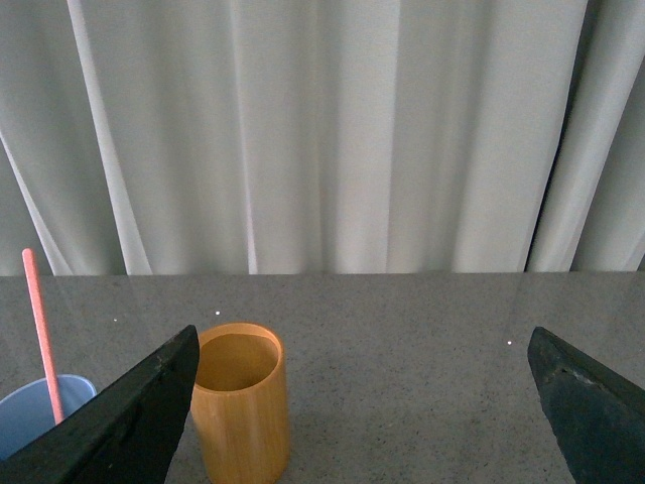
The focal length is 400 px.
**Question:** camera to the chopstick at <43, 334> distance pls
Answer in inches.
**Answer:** approx. 12.6 inches

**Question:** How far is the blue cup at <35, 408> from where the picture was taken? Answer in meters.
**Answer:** approx. 0.325 meters

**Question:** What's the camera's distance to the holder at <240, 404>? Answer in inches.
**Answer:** approx. 11.4 inches

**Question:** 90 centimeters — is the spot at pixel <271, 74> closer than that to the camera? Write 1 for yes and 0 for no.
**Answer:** 1

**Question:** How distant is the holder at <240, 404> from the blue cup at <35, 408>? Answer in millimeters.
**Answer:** approx. 180 millimeters

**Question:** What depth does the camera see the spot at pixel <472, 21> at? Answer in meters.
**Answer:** approx. 0.487 meters

